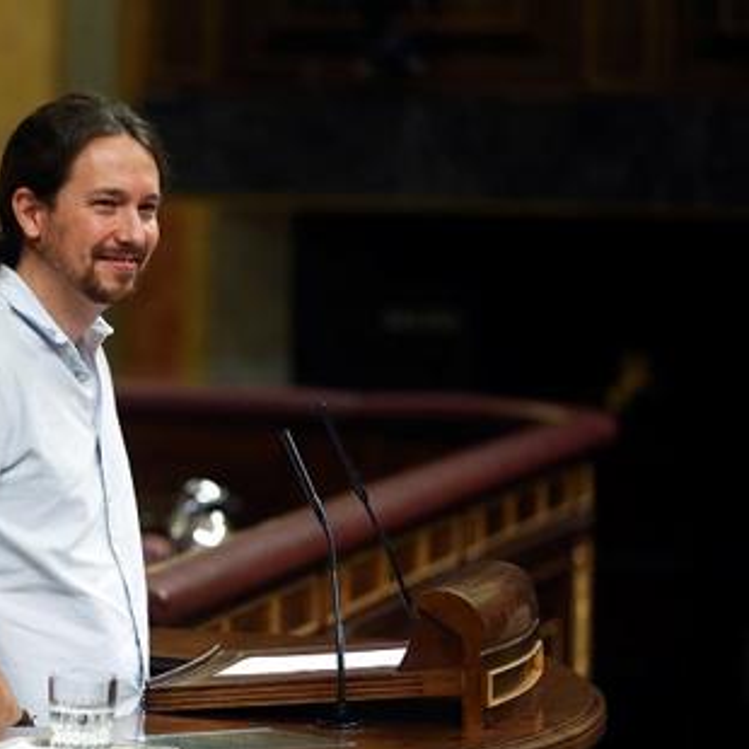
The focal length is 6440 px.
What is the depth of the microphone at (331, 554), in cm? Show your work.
Edges: (288, 429), (337, 727)
True size parallel to the image plane ~ 29.6 cm
Size in pixels = sqrt((337 - 288)**2 + (727 - 429)**2) = 302 px
Distance = focal length * true size / size in pixels = 6440 * 29.6 / 302 = 631.2 cm
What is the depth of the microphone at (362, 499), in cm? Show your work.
Edges: (322, 403), (417, 617)
True size parallel to the image plane ~ 24.2 cm
Size in pixels = sqrt((417 - 322)**2 + (617 - 403)**2) = 234 px
Distance = focal length * true size / size in pixels = 6440 * 24.2 / 234 = 666.0 cm
